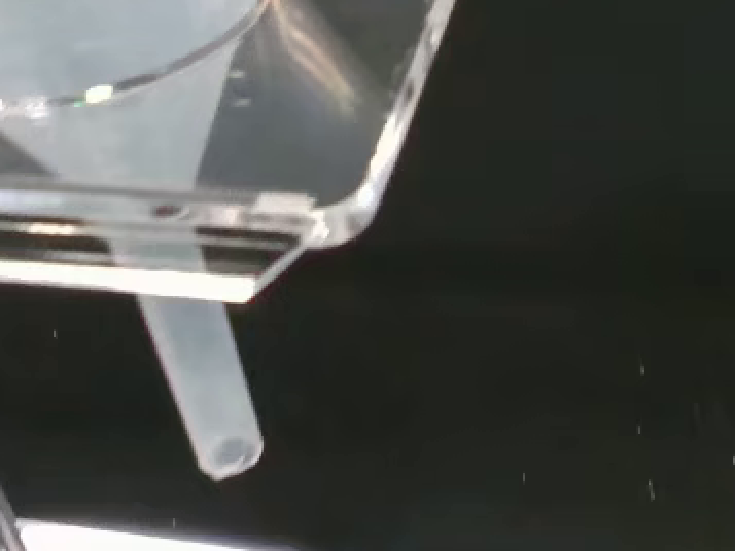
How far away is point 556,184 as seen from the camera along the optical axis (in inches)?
16.24

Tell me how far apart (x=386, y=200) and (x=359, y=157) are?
0.29 m

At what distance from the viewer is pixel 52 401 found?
360mm

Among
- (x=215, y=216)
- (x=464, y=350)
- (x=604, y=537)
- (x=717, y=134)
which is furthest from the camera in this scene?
(x=717, y=134)

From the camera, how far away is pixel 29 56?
0.13 meters

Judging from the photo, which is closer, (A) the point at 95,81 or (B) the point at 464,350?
(A) the point at 95,81

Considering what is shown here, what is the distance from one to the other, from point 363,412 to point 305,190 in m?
0.23

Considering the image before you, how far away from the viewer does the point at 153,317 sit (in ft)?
0.56

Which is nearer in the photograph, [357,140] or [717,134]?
[357,140]

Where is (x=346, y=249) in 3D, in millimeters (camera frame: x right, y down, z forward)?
(-7, -8, 399)

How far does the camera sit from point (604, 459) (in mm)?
324

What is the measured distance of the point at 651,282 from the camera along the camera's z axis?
0.37 m

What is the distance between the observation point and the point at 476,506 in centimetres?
31.6

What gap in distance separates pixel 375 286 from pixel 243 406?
0.20 metres

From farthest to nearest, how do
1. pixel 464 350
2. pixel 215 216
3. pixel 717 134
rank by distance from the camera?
pixel 717 134 > pixel 464 350 > pixel 215 216

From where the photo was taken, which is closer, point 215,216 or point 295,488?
point 215,216

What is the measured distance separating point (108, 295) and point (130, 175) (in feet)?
0.89

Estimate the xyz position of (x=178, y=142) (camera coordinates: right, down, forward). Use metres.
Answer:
(-0.020, -0.014, 0.130)

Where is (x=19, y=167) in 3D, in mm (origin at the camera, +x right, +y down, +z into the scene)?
(-37, -11, 131)

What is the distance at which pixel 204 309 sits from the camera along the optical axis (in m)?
0.17

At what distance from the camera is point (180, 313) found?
0.17 metres

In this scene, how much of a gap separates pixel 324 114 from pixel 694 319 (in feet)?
0.82

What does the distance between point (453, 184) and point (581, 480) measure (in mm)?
131
